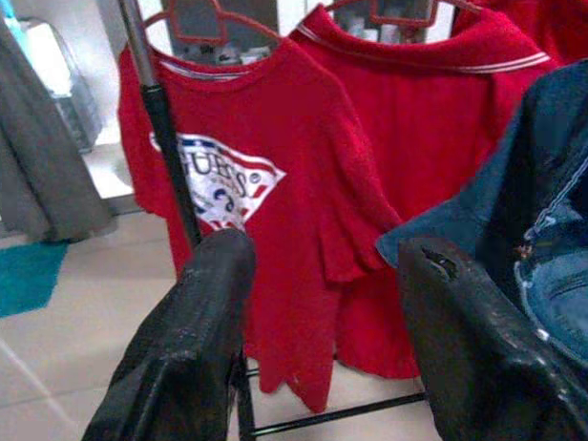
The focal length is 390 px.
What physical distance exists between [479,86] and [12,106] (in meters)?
1.129

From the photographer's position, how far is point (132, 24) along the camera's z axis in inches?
15.19

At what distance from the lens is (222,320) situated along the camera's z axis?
68 mm

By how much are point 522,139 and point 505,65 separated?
4.35 inches

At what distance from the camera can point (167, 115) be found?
1.497ft

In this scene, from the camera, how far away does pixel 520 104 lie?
13.11 inches

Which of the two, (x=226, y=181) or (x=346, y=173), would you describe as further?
(x=226, y=181)

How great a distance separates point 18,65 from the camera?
983mm

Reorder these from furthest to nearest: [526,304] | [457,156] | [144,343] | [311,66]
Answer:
[457,156]
[311,66]
[526,304]
[144,343]

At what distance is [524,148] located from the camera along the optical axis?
1.069ft

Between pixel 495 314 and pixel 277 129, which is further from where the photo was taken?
pixel 277 129

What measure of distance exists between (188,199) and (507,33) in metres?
0.416

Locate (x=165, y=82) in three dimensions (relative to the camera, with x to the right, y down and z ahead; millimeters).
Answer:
(-150, -161, 452)

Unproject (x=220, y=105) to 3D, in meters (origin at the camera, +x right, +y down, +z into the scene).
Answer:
(-0.082, -0.130, 0.437)

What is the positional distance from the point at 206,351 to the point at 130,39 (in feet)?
1.381

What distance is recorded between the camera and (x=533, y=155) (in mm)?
312

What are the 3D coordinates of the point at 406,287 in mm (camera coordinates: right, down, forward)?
(27, 16, 94)

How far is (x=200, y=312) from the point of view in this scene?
66 millimetres

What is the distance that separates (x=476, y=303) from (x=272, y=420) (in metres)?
0.887

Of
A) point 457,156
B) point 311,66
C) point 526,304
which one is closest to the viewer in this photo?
point 526,304

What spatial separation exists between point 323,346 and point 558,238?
394 millimetres

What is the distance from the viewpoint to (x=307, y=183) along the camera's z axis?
1.415 ft

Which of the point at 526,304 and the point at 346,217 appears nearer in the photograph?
the point at 526,304
